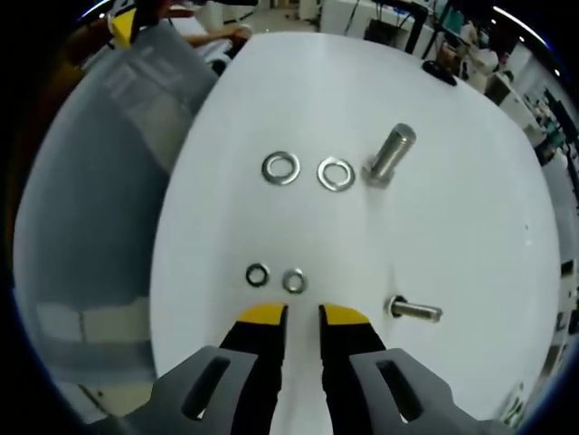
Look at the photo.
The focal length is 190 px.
**How far away from the viewer does the spot at (425, 158) sit? Round it.**
Its depth is about 0.18 m.

**Depth of the spot at (155, 323) from the viewer? Round it.**
0.12 m.

**Compute the depth of the spot at (193, 315) in camera coordinates. Round it.**
0.13 m from the camera.

**From the spot at (425, 158), how far is the spot at (193, 315)? Round it.**
0.29 m

**Compare the depth of the spot at (308, 62) and the spot at (334, 115). Which is farther?**
It would be the spot at (308, 62).

**Tell me the distance between the spot at (265, 135) and the spot at (334, 115). Round it.**
Looks like 0.08 m.

